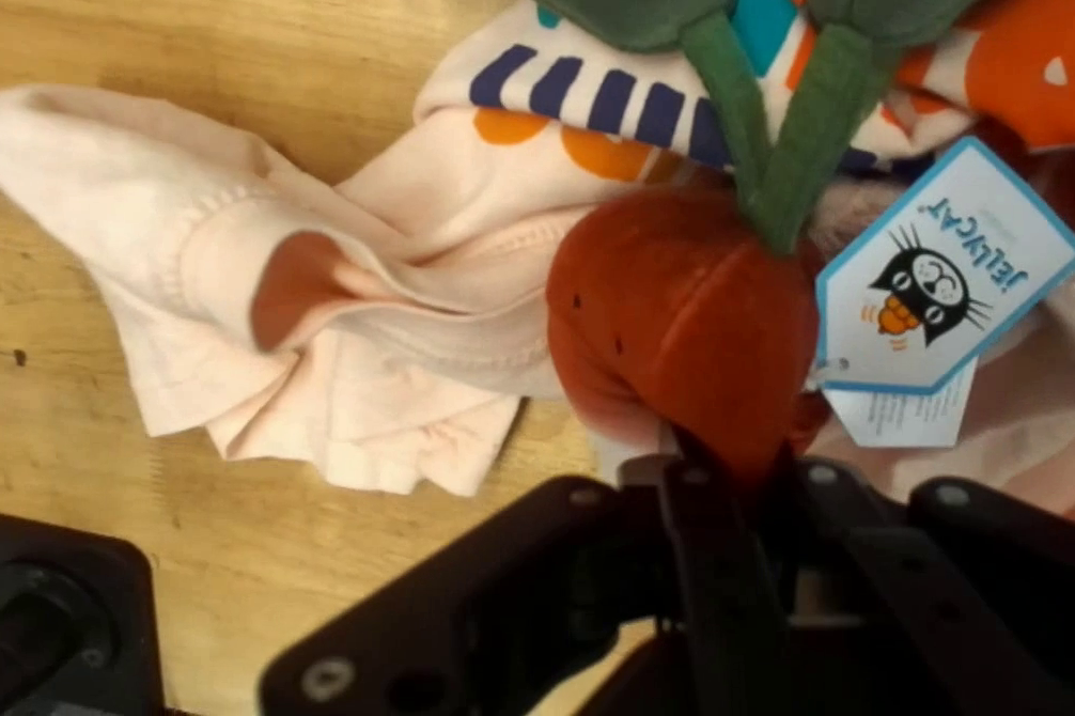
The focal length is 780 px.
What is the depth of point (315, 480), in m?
0.270
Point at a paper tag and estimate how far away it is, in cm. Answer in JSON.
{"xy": [955, 263], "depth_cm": 15.3}
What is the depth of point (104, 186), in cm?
18.5
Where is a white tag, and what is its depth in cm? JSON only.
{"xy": [889, 420], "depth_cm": 16.6}
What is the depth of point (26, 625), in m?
0.288
